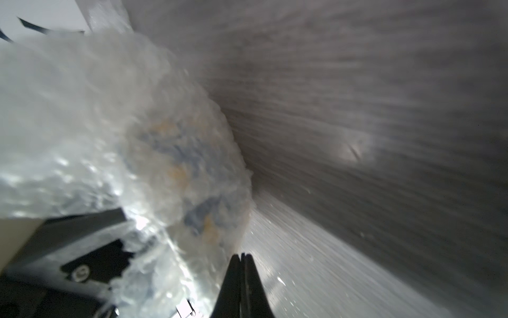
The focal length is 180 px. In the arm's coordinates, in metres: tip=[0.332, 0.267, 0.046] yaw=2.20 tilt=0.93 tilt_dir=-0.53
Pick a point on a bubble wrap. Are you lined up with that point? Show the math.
Bubble wrap: at (117, 135)
Going straight down, the gripper lands at: (247, 261)
Offset right in the picture ≈ -0.037 m
Offset up in the picture ≈ 0.069 m
Picture right, in the arm's axes = (cos(yaw), sin(yaw)) = (cos(2.20), sin(2.20)) = (-0.589, 0.808)
Picture up, in the arm's axes = (-sin(yaw), cos(yaw)) = (-0.808, -0.589)
Move = offset right × picture right + offset up × picture up = -0.037 × (-0.589, 0.808) + 0.069 × (-0.808, -0.589) = (-0.034, -0.071) m
Goal = tip + move = (0.332, 0.267) + (-0.034, -0.071) = (0.298, 0.196) m
Distance to move = √((-0.034)² + (-0.071)²) = 0.079 m
Lined up (within 0.02 m)? 0.079 ≥ 0.02, so no
